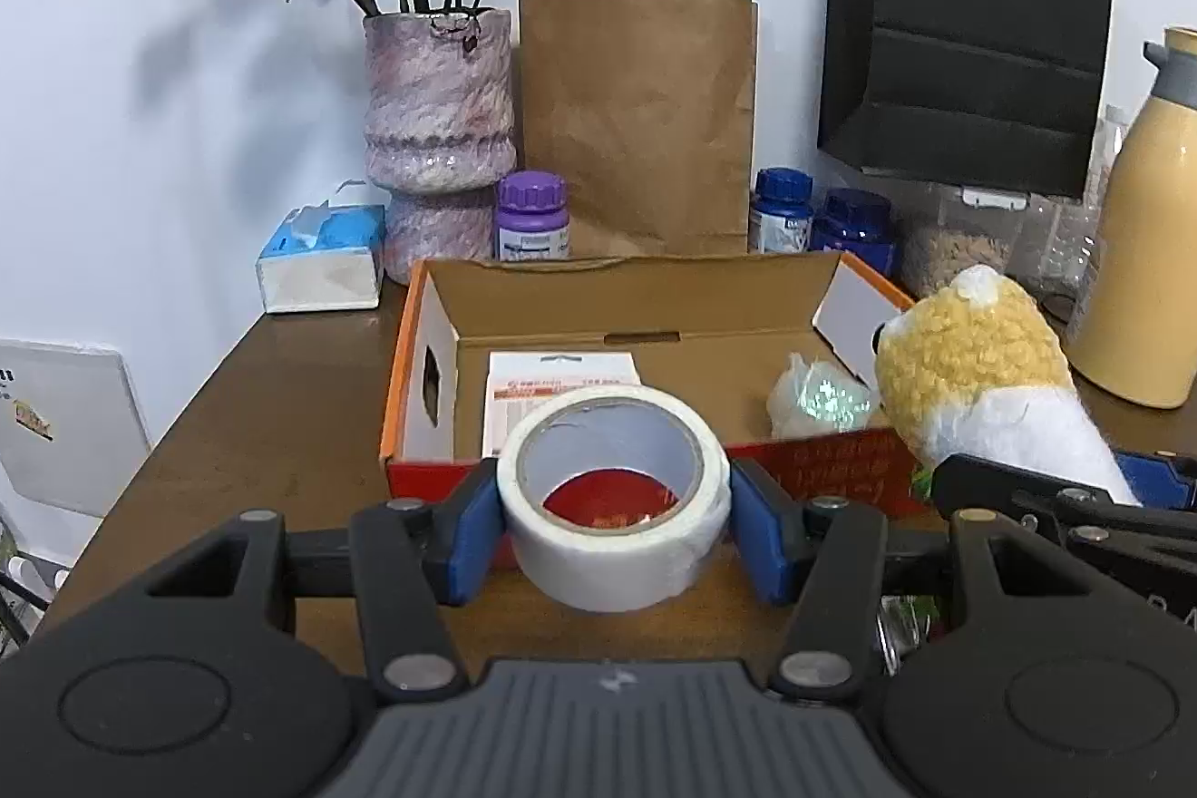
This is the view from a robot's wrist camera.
Can you tell me which is farther away, the cardboard box seen at (713, 330) or the white tape roll?
(A) the cardboard box
(B) the white tape roll
(A) the cardboard box
will need to grip the white tape roll, how wide is it
(A) 10 mm
(B) 46 mm
(C) 5 mm
(D) 21 mm
(B) 46 mm
What's the range from the camera to the white plush toy?
(A) 170 mm
(B) 115 mm
(A) 170 mm
